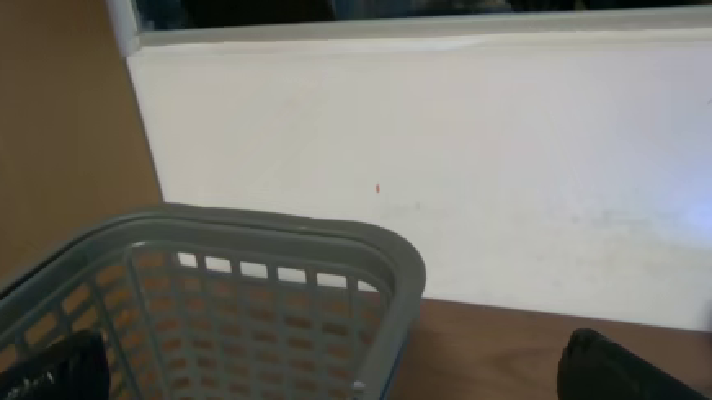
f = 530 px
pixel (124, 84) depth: 71.1 cm
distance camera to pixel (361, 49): 61.5 cm
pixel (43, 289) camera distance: 37.9 cm
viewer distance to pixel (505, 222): 66.7 cm
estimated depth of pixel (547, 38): 55.2 cm
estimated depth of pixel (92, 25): 64.5 cm
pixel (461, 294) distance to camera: 73.7 cm
